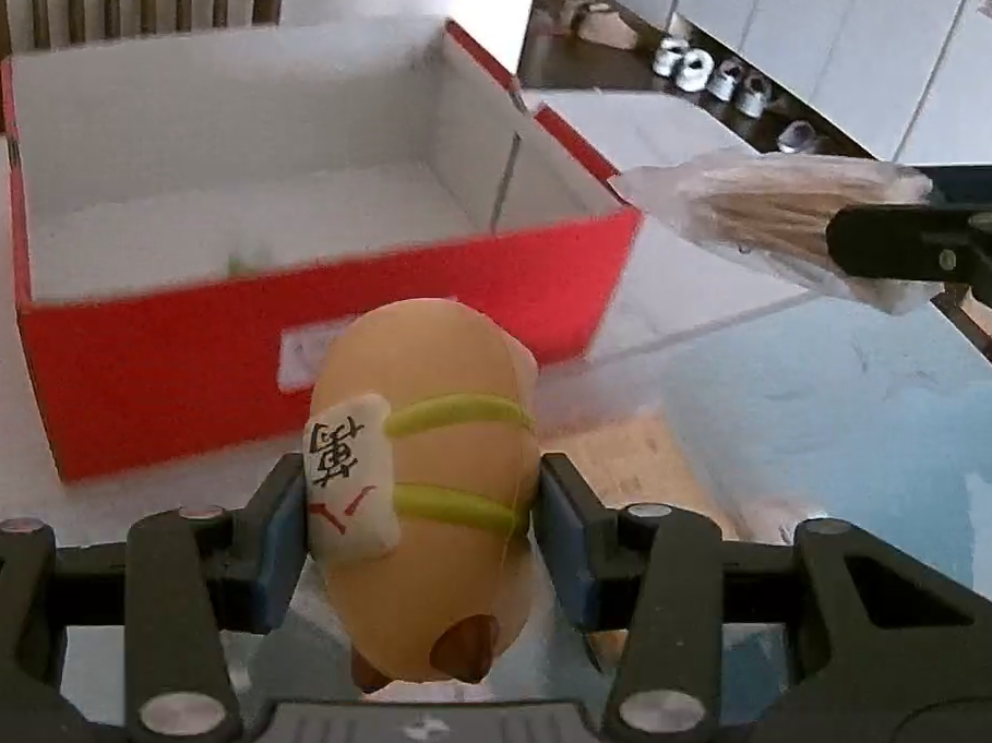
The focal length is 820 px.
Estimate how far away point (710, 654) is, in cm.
6.8
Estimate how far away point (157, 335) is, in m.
0.29
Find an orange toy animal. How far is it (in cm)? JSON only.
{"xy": [422, 454], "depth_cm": 13.5}
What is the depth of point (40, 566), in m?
0.08
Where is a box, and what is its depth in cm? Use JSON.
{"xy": [216, 198], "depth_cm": 50.1}
